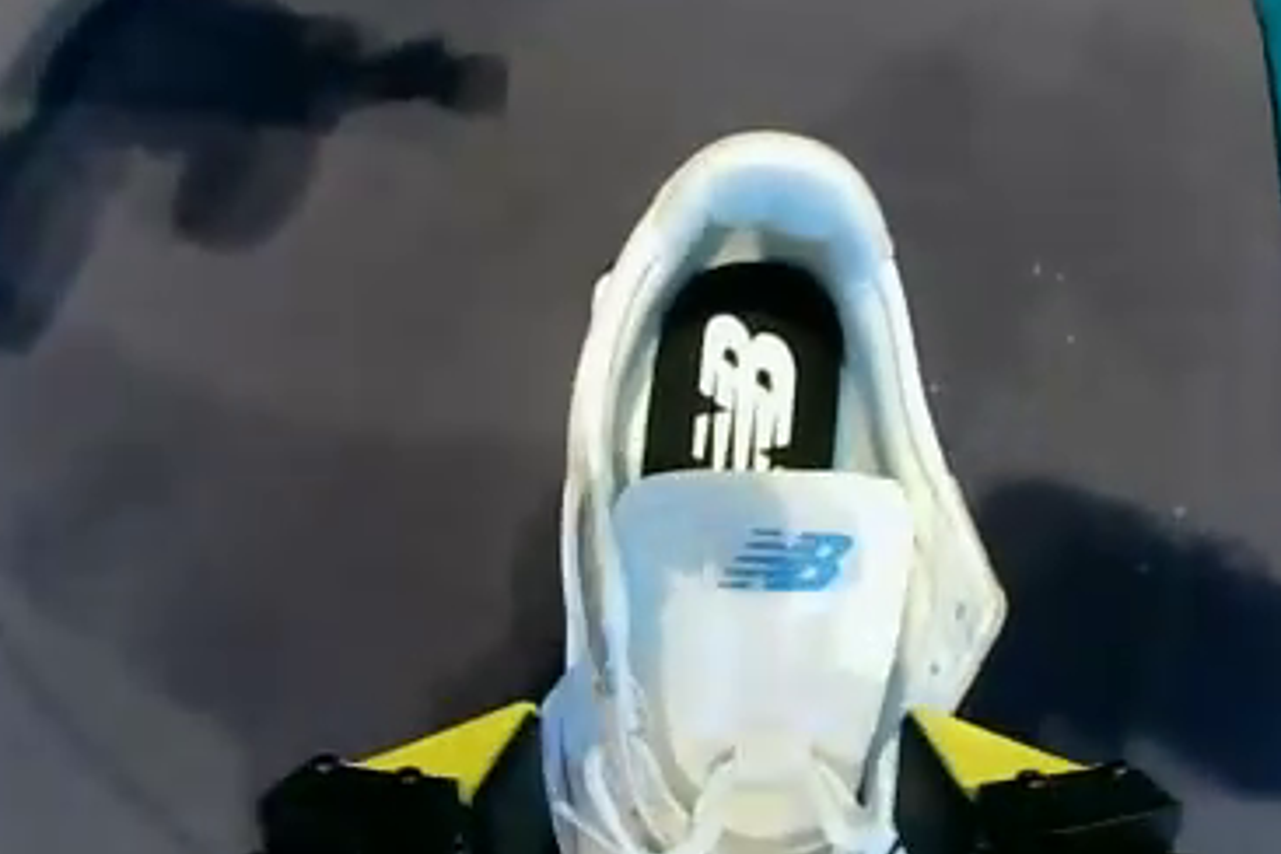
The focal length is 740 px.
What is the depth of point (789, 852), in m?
0.139
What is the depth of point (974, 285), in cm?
28.0
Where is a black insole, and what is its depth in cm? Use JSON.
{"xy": [750, 362], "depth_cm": 20.0}
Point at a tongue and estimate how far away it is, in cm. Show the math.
Position in the image: (796, 670)
Endpoints: (628, 656), (894, 656)
Size in pixels = 894 − 628 = 266 px
Physical size ≈ 5.7 cm
Distance from the camera = focal length × physical size / size in pixels = 740 × 5.7 / 266 = 15.9 cm
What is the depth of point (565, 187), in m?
0.266
